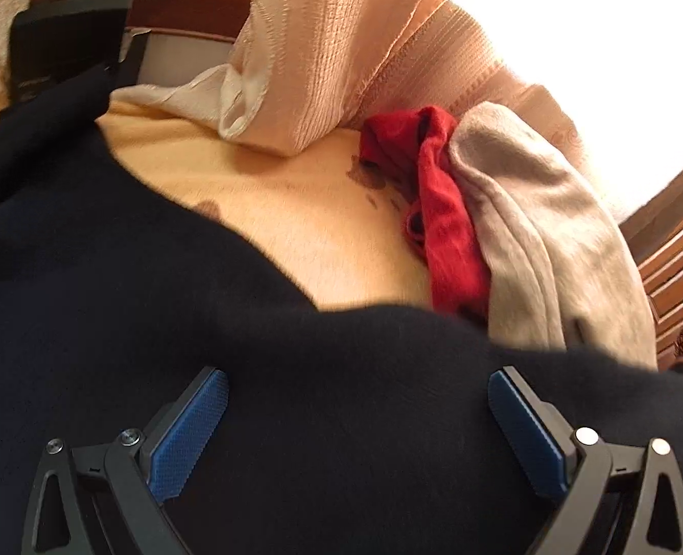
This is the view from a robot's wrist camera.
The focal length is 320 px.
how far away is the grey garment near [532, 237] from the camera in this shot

Approximately 16 centimeters.

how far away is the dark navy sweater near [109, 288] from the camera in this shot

Approximately 10 centimeters.

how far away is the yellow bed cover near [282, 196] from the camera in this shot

Approximately 19 centimeters.

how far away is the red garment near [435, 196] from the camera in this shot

Approximately 18 centimeters.

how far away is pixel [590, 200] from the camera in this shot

Approximately 17 centimeters.

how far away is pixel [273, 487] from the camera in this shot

Approximately 8 centimeters.

